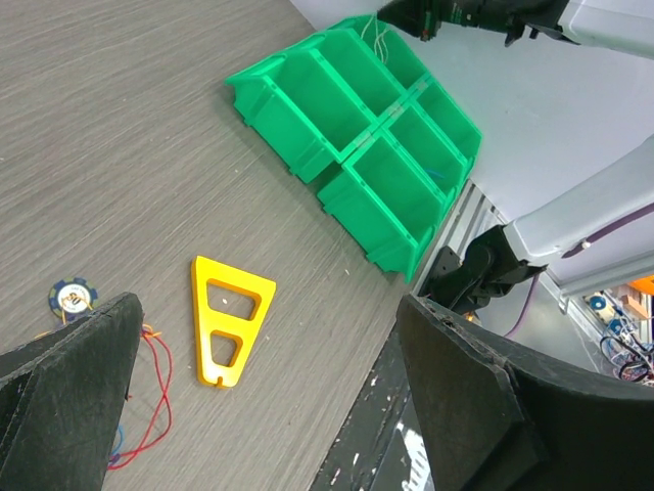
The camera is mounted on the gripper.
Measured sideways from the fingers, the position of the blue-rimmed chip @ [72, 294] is 0.187 metres left.
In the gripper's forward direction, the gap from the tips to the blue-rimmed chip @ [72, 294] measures 0.141 metres.
